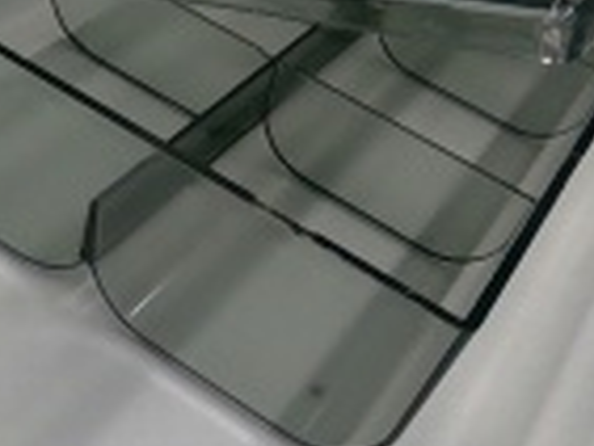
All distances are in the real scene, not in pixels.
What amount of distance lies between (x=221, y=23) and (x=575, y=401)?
0.417ft

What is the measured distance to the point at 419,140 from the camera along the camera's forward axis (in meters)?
0.23

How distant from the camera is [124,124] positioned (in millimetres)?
136

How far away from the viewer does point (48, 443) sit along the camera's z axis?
5.79 inches

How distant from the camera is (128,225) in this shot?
14.7cm

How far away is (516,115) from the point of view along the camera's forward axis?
0.25 meters

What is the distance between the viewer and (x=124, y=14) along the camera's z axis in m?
0.23

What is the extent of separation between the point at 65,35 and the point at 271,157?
0.06 meters

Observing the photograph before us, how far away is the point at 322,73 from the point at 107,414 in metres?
0.12

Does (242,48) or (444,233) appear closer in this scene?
(444,233)

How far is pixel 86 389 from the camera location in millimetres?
156

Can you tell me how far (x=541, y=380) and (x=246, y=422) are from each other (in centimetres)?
6.4

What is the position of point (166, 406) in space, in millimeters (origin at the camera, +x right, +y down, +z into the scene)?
(-23, 32, 159)

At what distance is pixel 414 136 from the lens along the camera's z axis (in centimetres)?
23.3

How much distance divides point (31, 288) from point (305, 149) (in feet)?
0.26

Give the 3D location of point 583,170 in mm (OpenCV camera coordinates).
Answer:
(72, -13, 245)

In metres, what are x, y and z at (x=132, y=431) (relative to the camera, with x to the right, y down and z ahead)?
(-0.028, 0.036, 0.153)

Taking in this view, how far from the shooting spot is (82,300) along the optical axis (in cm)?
17.0

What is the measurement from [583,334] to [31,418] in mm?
118
